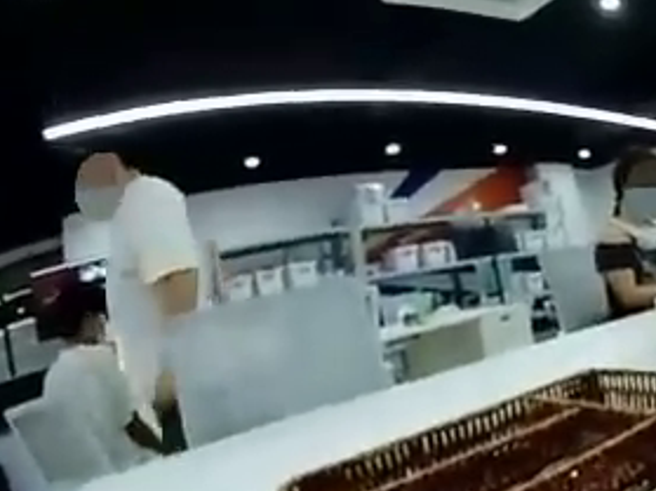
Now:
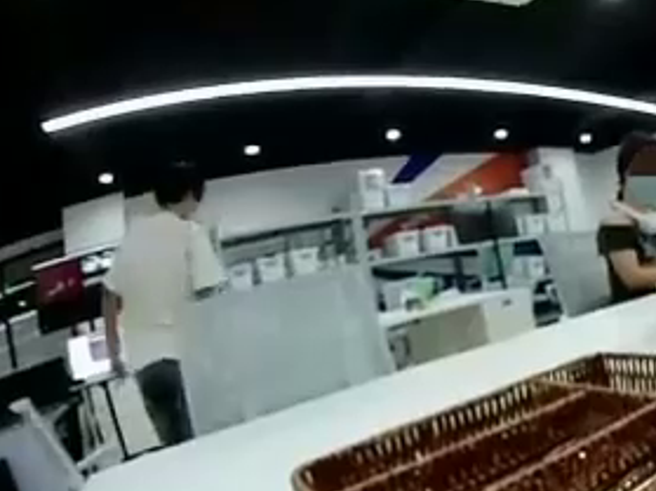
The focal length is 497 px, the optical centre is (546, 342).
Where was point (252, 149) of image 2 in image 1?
[253, 161]
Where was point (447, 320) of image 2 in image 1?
[445, 335]
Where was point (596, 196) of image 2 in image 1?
[594, 212]
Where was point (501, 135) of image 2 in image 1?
[500, 150]
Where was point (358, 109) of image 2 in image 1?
[358, 122]
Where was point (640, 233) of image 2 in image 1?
[638, 250]
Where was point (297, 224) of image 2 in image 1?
[296, 237]
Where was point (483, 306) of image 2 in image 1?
[481, 322]
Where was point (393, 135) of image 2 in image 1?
[393, 149]
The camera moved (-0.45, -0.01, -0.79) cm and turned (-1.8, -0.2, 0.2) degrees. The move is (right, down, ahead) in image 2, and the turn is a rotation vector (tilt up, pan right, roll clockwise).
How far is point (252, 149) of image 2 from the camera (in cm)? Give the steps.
Match in image 1: (253, 161)
Lens distortion: too large to triangulate
Depth by eye ~ 371.6 cm
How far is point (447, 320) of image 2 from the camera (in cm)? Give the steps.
Match in image 1: (445, 335)
Lens distortion: small
With the camera's turn undone = (445, 335) rotated by (1.8, 0.2, -0.2) degrees = (447, 320)
Shift in x = 447 - 447 = 0 px, too small to triangulate
Depth by eye ~ 317.5 cm
